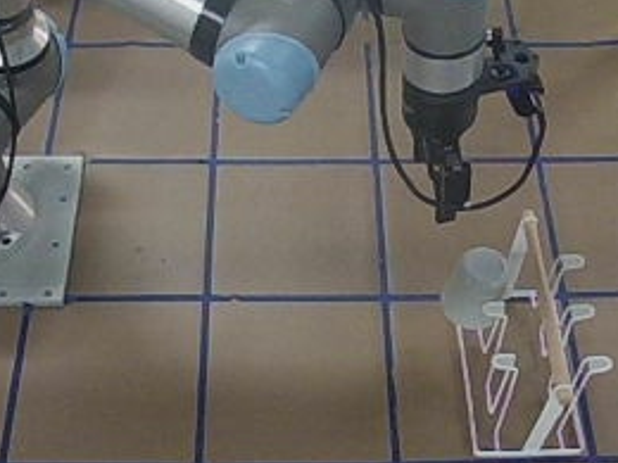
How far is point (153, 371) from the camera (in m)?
1.124
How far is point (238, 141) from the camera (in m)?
1.314
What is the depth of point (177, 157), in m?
1.302
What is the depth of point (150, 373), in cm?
112.2
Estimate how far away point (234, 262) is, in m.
1.211
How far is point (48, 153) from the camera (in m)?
1.294
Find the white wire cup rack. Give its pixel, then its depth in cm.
(524, 378), 111.6 cm
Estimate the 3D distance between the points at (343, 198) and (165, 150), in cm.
27.7
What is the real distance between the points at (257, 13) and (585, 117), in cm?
81.0
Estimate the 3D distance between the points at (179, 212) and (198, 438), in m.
0.351
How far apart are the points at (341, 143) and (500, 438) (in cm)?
51.2
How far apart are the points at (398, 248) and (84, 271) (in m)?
0.434
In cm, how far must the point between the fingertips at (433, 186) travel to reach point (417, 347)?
24.7
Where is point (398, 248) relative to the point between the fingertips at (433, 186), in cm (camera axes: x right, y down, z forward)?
-1.0, 4.3, 24.4
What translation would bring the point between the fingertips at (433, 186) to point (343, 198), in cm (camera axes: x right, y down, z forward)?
-8.3, -3.3, 28.7
